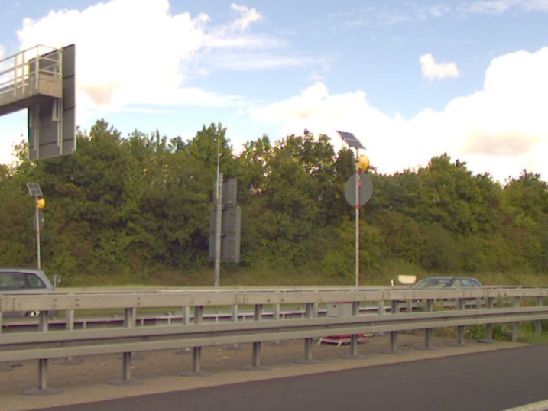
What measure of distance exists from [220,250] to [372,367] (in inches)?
933

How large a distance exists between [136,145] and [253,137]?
578 inches

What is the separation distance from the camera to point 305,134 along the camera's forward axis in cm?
6886

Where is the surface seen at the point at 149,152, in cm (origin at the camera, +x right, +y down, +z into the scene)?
(-959, -394, 5801)

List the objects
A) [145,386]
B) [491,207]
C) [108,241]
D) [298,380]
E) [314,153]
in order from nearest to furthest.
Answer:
[145,386] → [298,380] → [108,241] → [314,153] → [491,207]

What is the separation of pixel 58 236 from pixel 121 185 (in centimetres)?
661

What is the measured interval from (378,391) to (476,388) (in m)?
1.40

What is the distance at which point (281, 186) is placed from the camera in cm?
6263

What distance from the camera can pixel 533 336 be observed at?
1885 centimetres

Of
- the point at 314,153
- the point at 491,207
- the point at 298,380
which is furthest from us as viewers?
the point at 491,207

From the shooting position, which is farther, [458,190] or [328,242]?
[458,190]

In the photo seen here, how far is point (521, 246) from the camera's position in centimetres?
8128

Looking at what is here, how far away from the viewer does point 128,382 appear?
9.78 metres

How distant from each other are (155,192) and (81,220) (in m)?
5.48

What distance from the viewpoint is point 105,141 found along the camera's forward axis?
52.6 metres

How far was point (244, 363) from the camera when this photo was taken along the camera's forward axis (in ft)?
40.1

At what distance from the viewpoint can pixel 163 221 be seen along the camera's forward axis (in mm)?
53740

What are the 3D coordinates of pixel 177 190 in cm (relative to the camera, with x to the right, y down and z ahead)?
(-688, -102, 5373)

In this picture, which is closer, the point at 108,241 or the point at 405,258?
the point at 108,241

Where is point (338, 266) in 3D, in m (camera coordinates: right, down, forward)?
(5.03, 4.84, 62.73)

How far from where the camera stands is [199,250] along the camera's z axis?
5585cm

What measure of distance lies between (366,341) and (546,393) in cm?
704

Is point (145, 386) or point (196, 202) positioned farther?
point (196, 202)
